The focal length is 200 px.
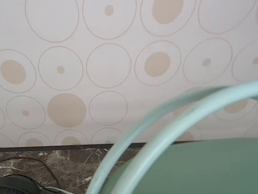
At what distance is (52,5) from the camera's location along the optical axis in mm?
398

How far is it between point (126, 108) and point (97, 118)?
8.2 cm

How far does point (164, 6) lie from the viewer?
0.439 metres

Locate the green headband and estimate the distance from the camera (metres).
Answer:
(213, 175), 0.076 metres

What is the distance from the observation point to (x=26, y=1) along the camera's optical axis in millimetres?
385

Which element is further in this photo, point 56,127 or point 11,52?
point 56,127

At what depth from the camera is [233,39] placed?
1.636ft

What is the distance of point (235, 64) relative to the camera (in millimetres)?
533

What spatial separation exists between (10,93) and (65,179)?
0.245m

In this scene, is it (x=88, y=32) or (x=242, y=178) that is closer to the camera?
(x=242, y=178)

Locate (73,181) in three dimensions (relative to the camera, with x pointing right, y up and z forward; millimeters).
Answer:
(-136, -193, 465)

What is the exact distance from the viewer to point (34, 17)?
0.402 m

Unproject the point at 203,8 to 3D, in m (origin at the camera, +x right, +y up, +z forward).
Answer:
(0.135, 0.154, 0.453)

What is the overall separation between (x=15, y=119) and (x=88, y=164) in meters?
0.232

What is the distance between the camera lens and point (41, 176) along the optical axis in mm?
465

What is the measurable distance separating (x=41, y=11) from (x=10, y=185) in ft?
1.046

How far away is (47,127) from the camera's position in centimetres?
54.5

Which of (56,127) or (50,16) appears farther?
(56,127)
